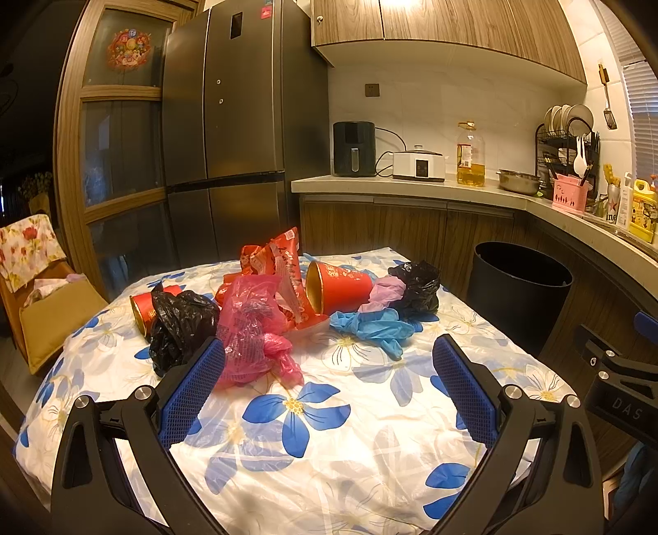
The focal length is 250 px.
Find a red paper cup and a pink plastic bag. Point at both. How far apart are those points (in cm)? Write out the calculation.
Red paper cup: pixel (334, 288), depth ≈ 33.5 cm
Pink plastic bag: pixel (252, 322), depth ≈ 24.0 cm
Offset across the image ≈ 8.8 cm
Depth offset = 33.5 - 24.0 = 9.5 cm
Straight-line distance = √(offset across the image² + depth offset²) = √(8.8² + 9.5²) = 12.9 cm
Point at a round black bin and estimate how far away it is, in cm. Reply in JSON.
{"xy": [519, 287], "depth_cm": 31.2}
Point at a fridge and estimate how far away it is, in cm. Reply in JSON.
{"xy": [245, 99], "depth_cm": 80.3}
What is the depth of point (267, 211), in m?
0.976
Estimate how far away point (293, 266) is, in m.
0.299
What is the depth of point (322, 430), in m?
0.203
